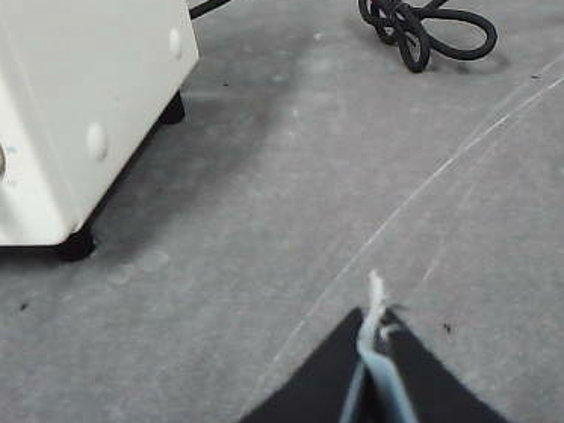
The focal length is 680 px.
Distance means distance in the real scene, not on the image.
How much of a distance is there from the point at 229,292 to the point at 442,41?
29.9cm

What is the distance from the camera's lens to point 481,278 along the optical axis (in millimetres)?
301

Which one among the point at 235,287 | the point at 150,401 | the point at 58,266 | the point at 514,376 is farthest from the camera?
the point at 58,266

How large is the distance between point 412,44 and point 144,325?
0.302 meters

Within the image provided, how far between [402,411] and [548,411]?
0.576 feet

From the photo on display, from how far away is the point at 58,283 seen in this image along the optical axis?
0.346 meters

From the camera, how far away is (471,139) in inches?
15.80

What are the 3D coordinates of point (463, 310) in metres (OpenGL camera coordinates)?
(0.078, -0.043, -0.287)

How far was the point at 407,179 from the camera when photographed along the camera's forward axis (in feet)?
1.233

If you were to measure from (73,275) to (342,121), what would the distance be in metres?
0.190

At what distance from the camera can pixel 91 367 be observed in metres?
0.296

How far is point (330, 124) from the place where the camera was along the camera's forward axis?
0.440 m

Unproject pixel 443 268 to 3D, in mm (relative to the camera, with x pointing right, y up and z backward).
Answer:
(75, -27, -312)

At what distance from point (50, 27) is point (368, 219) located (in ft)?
0.558

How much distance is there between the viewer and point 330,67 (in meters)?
0.516

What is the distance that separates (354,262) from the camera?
12.80 inches

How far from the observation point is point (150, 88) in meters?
0.400

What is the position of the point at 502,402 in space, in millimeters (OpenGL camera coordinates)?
(81, -71, -246)

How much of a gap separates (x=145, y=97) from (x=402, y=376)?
12.78 inches

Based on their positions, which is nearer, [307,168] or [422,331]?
[422,331]

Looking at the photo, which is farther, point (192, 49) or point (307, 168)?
point (192, 49)

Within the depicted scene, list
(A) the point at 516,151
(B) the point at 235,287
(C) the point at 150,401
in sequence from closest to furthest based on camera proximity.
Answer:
(C) the point at 150,401
(B) the point at 235,287
(A) the point at 516,151
